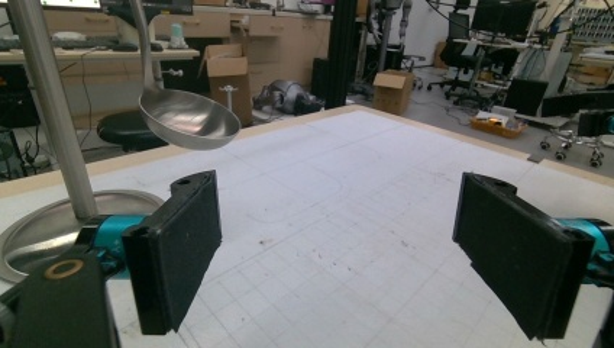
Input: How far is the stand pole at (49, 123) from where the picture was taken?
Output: 25.6 centimetres, roughly.
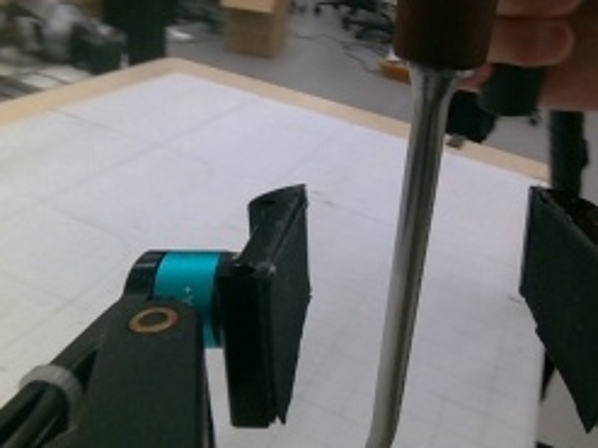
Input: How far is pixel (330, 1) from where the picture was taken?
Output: 455.2 centimetres, roughly.
